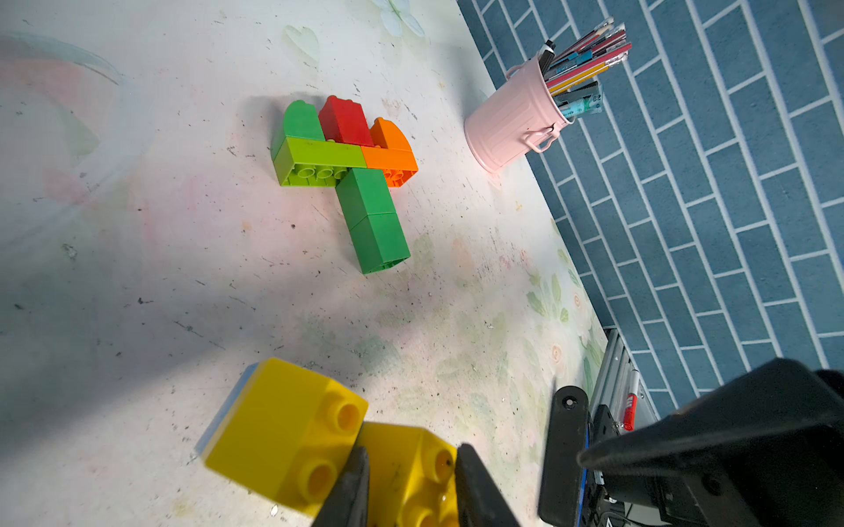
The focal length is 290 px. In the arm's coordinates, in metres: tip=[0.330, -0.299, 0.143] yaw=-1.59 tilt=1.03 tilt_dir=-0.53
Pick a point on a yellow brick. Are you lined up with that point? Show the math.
Yellow brick: pixel (406, 438)
Spot straight below the gripper: (412, 450)
Error right in the picture ≈ -0.009 m
Error up in the picture ≈ 0.005 m
Picture right, in the arm's axes = (cos(yaw), sin(yaw)) = (cos(-1.59), sin(-1.59)) = (-0.019, -1.000)
Picture up, in the arm's axes = (-sin(yaw), cos(yaw)) = (1.000, -0.019)
Move = error right * picture right + error up * picture up = -0.009 * (-0.019, -1.000) + 0.005 * (1.000, -0.019) = (0.005, 0.009) m
New position = tip + move = (0.330, -0.299) + (0.005, 0.009) = (0.335, -0.290) m
Length of the move = sqrt(0.005^2 + 0.009^2) = 0.010 m
Lined up (within 0.02 m)? 0.010 < 0.02, so yes
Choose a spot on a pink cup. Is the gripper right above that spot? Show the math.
Pink cup: pixel (507, 127)
Spot straight below the gripper: (412, 450)
Error right in the picture ≈ 0.221 m
Error up in the picture ≈ 0.340 m
Picture right, in the arm's axes = (cos(yaw), sin(yaw)) = (cos(-1.59), sin(-1.59)) = (-0.019, -1.000)
Picture up, in the arm's axes = (-sin(yaw), cos(yaw)) = (1.000, -0.019)
Move = error right * picture right + error up * picture up = 0.221 * (-0.019, -1.000) + 0.340 * (1.000, -0.019) = (0.336, -0.227) m
New position = tip + move = (0.330, -0.299) + (0.336, -0.227) = (0.666, -0.526) m
Length of the move = sqrt(0.336^2 + (-0.227)^2) = 0.405 m
Lined up (within 0.02 m)? 0.405 >= 0.02, so no
